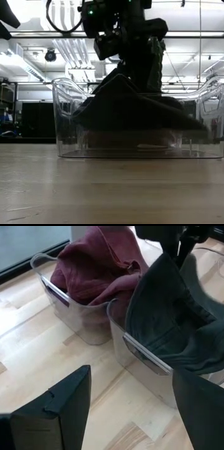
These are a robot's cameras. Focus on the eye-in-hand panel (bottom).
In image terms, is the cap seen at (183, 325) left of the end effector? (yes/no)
no

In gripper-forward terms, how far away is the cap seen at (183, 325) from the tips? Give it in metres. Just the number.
0.213

